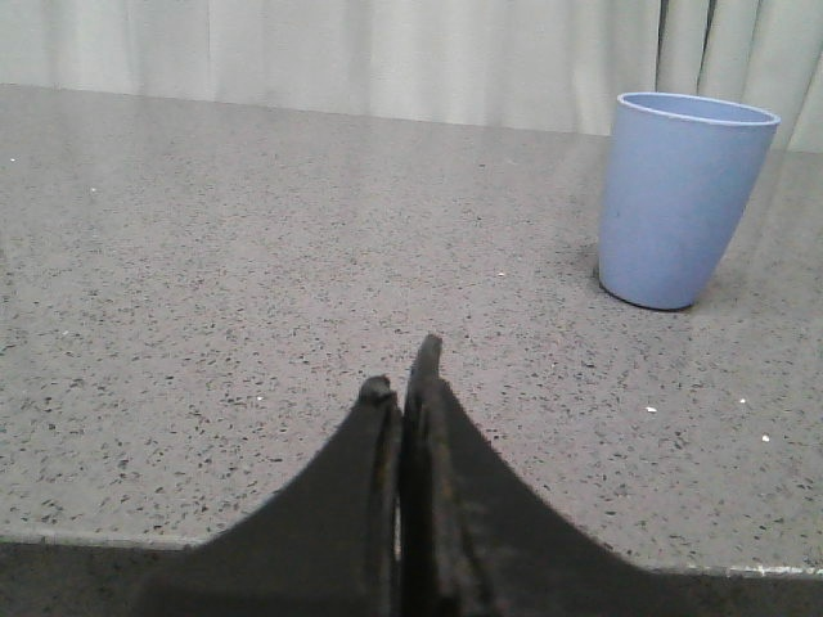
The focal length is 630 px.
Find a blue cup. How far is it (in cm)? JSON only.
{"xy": [679, 199], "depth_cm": 31.4}
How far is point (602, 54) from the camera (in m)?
0.742
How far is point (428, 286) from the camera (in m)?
0.354
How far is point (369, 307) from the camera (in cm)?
32.5
